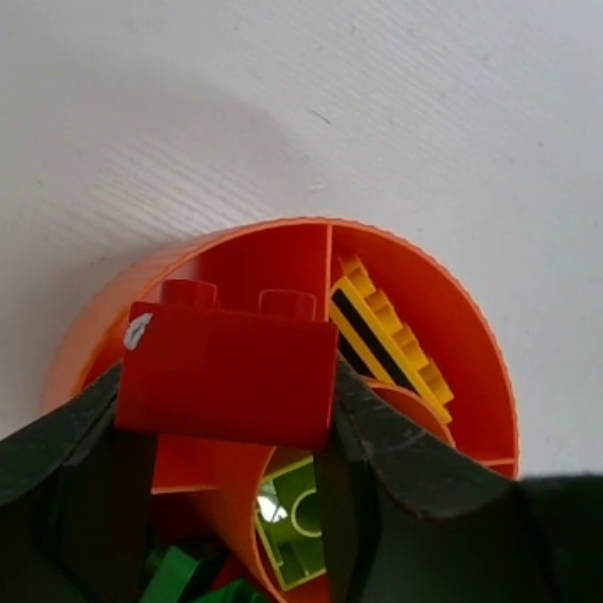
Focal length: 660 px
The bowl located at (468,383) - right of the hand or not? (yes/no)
yes
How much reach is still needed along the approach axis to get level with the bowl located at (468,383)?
3.3 centimeters
